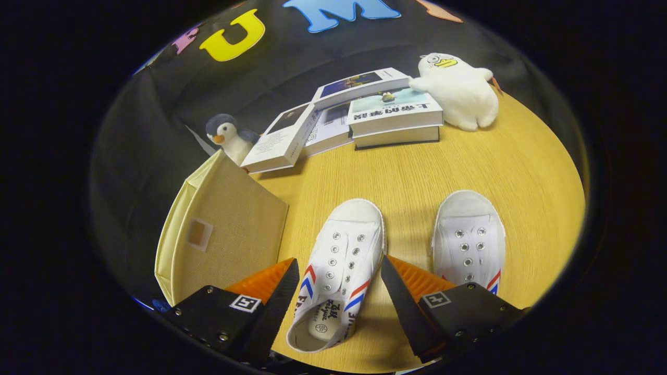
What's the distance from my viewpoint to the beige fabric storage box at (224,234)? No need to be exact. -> Roughly 0.18 metres.
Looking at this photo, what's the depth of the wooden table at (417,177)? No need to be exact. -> Roughly 0.23 metres.
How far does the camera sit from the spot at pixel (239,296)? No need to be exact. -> Roughly 0.07 metres.
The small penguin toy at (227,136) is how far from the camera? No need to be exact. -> Roughly 0.38 metres.
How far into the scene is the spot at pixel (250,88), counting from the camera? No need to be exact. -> Roughly 0.54 metres.
